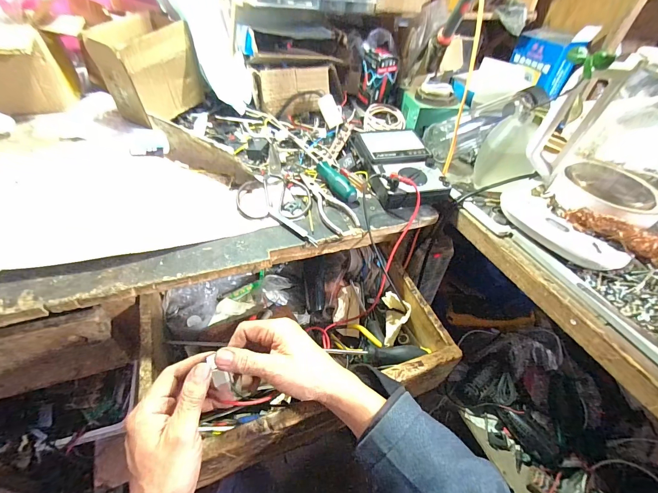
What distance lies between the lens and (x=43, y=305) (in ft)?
1.131

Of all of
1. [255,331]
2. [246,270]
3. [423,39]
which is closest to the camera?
[255,331]

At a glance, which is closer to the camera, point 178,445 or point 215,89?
point 178,445

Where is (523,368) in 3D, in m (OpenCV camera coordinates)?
(0.396, 0.249, 0.649)

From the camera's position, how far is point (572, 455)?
572 mm

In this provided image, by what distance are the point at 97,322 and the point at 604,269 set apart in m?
0.645

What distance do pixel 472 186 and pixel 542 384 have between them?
425mm

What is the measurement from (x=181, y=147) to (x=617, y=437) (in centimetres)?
91.5

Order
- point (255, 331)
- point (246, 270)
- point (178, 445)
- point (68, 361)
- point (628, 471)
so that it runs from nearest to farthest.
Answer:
point (178, 445) → point (255, 331) → point (246, 270) → point (68, 361) → point (628, 471)

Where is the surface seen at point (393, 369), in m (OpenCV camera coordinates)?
(0.082, 0.157, 0.406)

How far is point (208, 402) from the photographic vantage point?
0.347 meters

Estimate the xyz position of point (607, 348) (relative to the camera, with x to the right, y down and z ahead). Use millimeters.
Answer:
(303, 111, 347)

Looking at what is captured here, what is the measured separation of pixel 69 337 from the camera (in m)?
0.428

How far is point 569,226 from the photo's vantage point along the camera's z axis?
0.420m

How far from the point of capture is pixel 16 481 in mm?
712

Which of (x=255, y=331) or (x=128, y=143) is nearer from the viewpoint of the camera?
(x=255, y=331)

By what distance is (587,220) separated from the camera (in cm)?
41.4

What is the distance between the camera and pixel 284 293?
1.849 ft

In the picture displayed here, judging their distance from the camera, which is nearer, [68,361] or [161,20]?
[68,361]

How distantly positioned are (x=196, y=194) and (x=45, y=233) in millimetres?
195

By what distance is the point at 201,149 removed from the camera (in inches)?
21.18

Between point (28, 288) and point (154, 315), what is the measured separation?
0.136 metres

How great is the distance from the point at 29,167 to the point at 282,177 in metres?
0.407
